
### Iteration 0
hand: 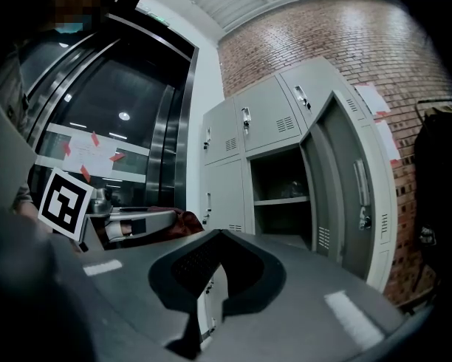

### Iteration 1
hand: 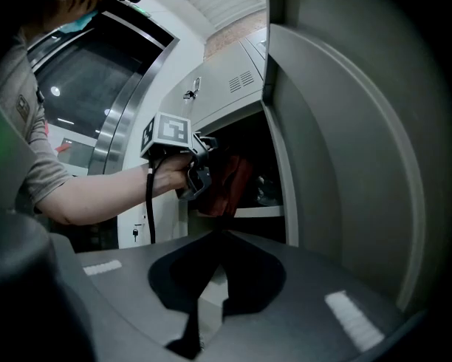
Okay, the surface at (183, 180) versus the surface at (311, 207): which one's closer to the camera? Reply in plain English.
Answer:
I'd say the surface at (311, 207).
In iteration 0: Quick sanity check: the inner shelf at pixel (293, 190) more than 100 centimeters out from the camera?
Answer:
No
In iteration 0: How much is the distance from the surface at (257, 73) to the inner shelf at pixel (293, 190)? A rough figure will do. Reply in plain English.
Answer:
Estimated: 146 centimeters.
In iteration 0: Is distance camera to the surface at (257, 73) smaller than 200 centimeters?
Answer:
Yes
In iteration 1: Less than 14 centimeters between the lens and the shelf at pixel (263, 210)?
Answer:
No
